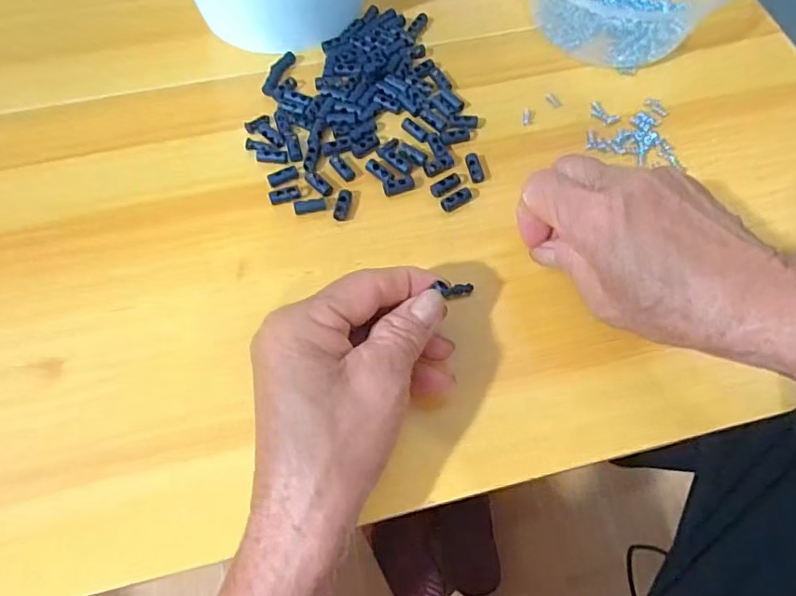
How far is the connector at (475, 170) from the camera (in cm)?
32.3
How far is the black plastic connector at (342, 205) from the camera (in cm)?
30.9
